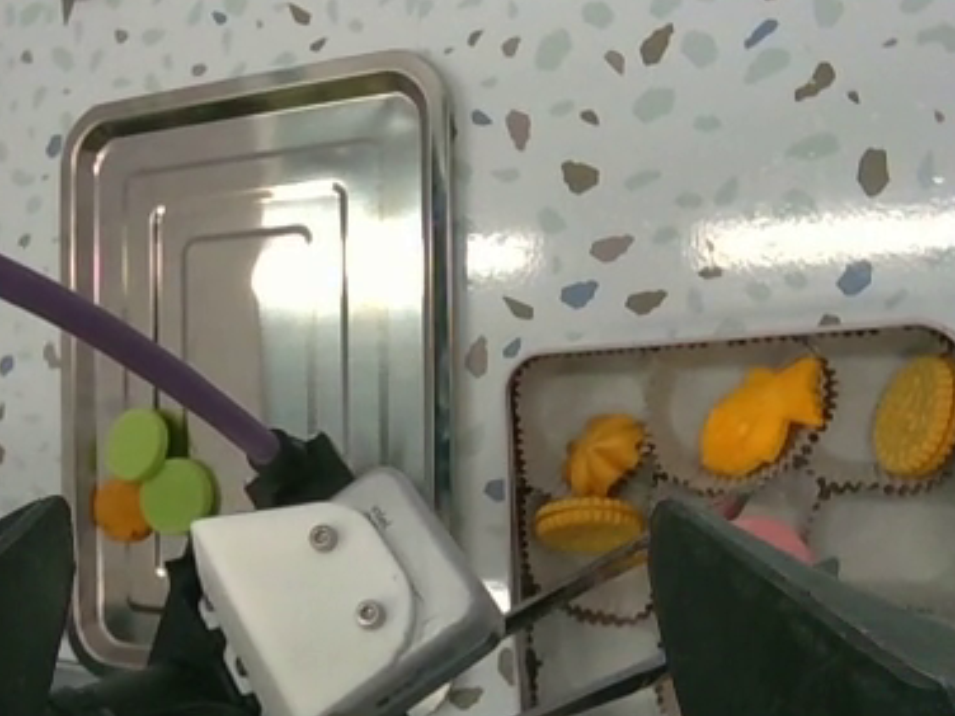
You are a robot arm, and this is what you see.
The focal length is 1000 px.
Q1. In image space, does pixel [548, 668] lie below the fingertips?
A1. Yes

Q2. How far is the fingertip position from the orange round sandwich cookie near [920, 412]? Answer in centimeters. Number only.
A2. 31.6

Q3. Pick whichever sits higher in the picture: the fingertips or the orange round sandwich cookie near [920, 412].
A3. The orange round sandwich cookie near [920, 412]

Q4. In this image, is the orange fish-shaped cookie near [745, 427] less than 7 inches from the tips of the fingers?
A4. No

